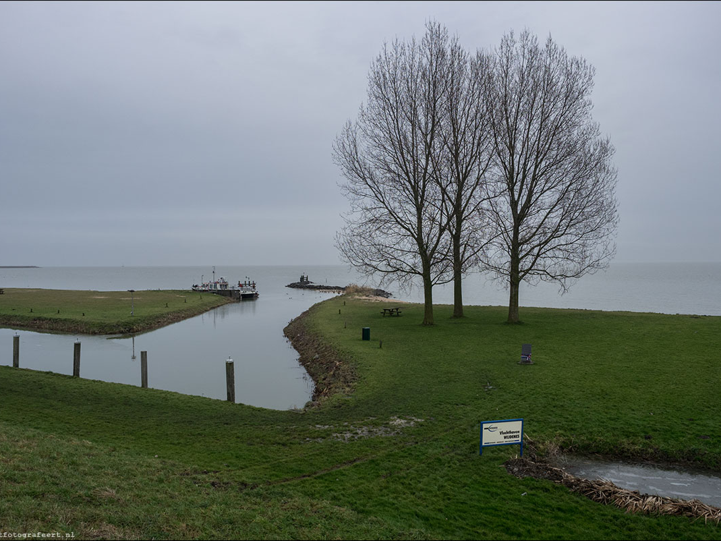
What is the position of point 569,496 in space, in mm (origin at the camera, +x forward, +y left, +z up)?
(8059, -3633, -3913)

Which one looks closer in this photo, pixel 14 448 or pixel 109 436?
pixel 14 448

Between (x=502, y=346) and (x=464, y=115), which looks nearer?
(x=502, y=346)

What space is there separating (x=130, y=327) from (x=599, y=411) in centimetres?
3114

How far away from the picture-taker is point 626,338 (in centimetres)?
2206

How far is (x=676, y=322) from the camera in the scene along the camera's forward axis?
88.5ft

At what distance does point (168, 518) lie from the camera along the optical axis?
6.56 metres

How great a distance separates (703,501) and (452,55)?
83.1ft

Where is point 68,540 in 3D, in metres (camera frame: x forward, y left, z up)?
(5.56, 3.42, -3.17)

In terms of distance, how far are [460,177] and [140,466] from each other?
24.5m

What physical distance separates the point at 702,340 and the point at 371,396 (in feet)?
54.6

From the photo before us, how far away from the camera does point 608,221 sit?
2855 cm

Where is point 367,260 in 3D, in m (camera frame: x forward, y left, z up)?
(29.01, -0.48, 0.61)

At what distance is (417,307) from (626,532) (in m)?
34.0

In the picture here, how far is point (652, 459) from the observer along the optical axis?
9.95 metres

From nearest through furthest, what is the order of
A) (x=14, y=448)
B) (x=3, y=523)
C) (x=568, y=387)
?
(x=3, y=523), (x=14, y=448), (x=568, y=387)

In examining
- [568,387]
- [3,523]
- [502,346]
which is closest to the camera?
[3,523]

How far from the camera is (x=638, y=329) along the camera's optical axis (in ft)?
80.7

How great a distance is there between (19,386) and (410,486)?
13.9 m

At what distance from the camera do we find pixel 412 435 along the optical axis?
10.9 metres

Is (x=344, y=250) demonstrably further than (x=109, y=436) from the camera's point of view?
Yes

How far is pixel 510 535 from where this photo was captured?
684 cm

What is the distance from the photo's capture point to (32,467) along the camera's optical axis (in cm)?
782
